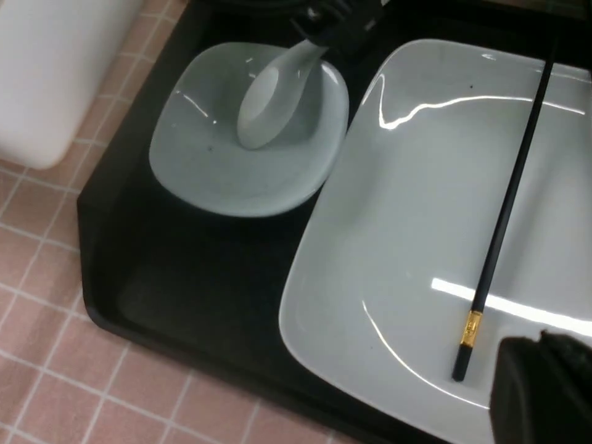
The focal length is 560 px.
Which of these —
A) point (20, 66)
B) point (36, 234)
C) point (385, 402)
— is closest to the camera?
point (385, 402)

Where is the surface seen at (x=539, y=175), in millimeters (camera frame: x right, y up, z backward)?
(154, 30, -347)

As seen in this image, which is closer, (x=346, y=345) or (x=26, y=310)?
(x=346, y=345)

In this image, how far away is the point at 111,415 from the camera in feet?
1.164

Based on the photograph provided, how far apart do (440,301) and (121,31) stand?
318 mm

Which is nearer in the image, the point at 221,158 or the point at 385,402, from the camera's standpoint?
the point at 385,402

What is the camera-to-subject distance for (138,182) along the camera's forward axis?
0.386m

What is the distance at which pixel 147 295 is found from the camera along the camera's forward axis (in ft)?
1.235

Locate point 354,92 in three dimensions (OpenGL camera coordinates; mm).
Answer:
(42, 92, -397)

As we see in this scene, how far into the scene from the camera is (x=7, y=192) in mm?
431

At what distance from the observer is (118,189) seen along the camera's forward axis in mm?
378

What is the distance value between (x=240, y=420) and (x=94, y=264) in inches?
5.51

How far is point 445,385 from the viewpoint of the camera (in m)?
0.315

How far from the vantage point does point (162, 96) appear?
1.304 feet

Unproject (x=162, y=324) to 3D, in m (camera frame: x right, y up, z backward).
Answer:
(-0.086, -0.066, -0.367)

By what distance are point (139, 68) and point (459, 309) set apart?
0.986ft

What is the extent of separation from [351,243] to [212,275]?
0.310 ft

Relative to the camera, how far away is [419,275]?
0.341 m

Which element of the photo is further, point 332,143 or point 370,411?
point 332,143

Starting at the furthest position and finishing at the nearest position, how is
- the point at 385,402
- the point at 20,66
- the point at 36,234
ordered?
the point at 36,234, the point at 20,66, the point at 385,402

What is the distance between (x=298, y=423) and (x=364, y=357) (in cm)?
5.4

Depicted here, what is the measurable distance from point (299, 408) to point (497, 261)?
0.148 metres

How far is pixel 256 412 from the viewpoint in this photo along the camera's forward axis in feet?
1.101
